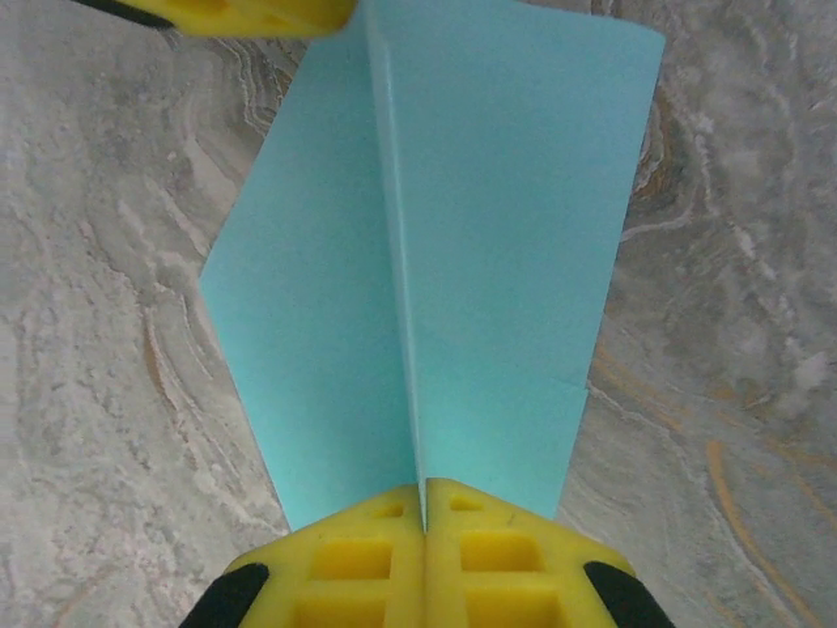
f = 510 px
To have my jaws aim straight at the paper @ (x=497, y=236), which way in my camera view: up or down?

up

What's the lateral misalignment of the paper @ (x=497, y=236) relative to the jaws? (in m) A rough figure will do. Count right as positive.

0.02

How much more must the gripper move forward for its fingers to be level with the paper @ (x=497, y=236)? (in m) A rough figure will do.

0.05

